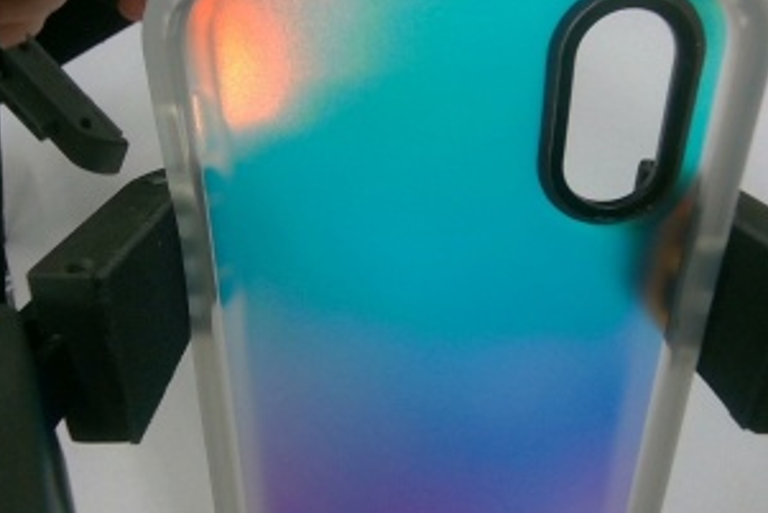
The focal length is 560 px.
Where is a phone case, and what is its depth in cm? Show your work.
Location: (440, 284)
Opposite edges: (179, 224), (731, 224)
Size in pixels = 731 − 179 = 552 px
True size ≈ 7.7 cm
Depth = focal length × true size / size in pixels = 560 × 7.7 / 552 = 7.8 cm
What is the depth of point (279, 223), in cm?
8.0
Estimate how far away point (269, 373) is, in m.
0.09
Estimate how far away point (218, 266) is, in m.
0.08
